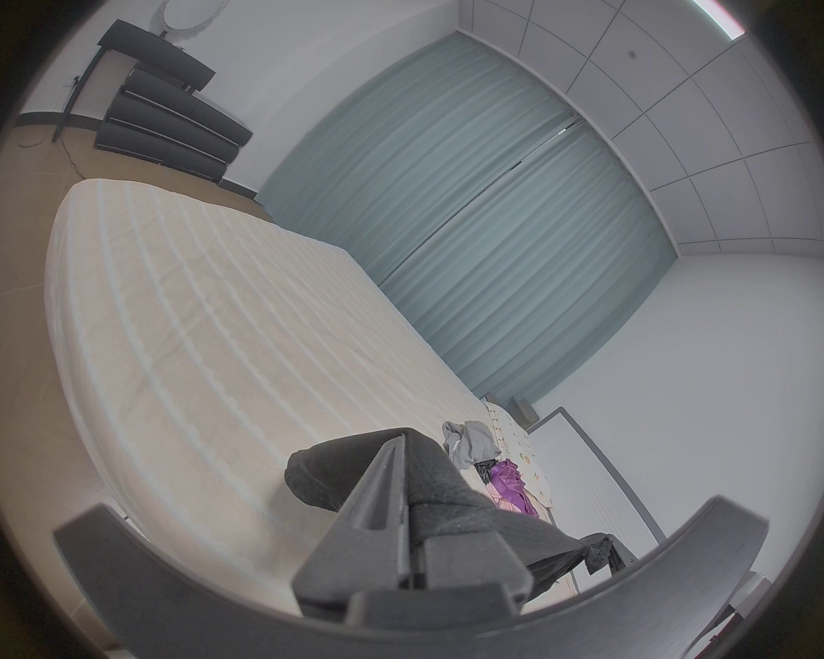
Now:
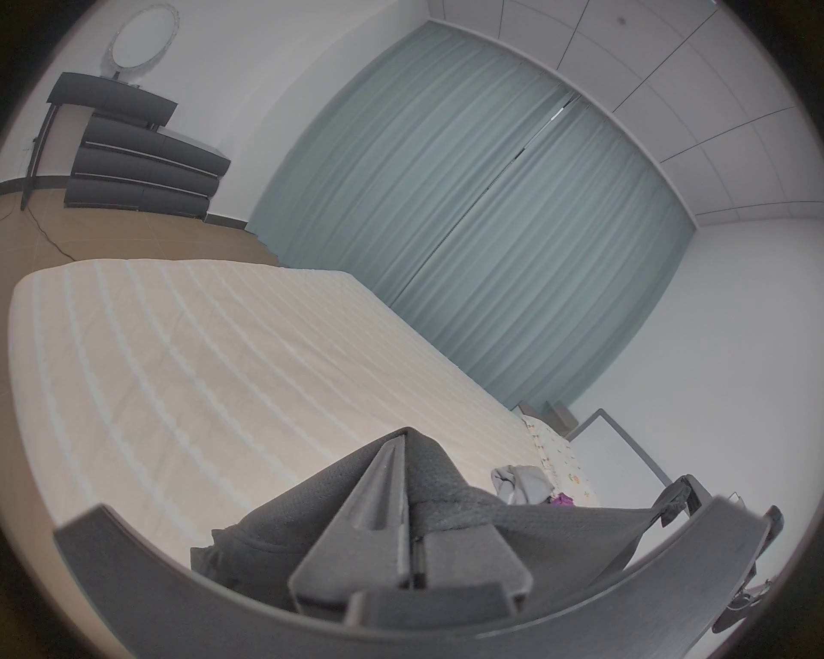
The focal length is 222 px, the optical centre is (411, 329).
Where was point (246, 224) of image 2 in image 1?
[256, 195]
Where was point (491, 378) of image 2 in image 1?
[463, 365]
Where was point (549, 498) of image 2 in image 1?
[495, 460]
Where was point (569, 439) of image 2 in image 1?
[529, 432]
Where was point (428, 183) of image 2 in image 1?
[429, 182]
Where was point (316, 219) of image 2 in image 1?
[323, 199]
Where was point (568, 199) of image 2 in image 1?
[554, 213]
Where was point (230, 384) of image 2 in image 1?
[247, 291]
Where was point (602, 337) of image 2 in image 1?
[571, 342]
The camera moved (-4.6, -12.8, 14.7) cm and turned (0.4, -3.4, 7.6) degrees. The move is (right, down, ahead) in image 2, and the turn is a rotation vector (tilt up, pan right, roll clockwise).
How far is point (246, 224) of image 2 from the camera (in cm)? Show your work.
In image 1: (256, 195)
Lens distortion: too large to triangulate
Depth by eye ≈ 174.1 cm
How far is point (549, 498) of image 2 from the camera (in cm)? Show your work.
In image 1: (495, 460)
Lens distortion: too large to triangulate
Depth by eye ≈ 57.5 cm
